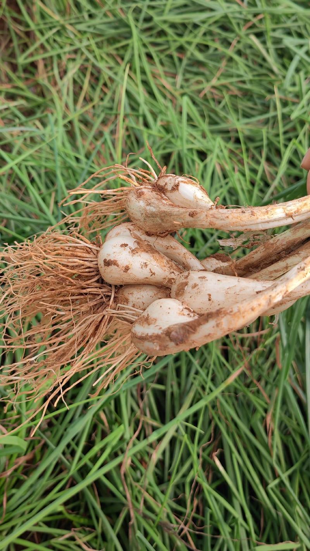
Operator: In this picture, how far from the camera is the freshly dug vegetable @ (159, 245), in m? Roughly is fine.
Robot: Roughly 0.28 meters from the viewpoint.
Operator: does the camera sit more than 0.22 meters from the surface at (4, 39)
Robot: yes
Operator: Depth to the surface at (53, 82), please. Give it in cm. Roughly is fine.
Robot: 41 centimeters, roughly.
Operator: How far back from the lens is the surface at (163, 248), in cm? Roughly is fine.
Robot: The depth is 28 centimeters.
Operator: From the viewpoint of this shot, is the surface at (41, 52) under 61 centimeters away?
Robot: yes
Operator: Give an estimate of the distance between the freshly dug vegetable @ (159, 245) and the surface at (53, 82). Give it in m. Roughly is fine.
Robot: ~0.19 meters
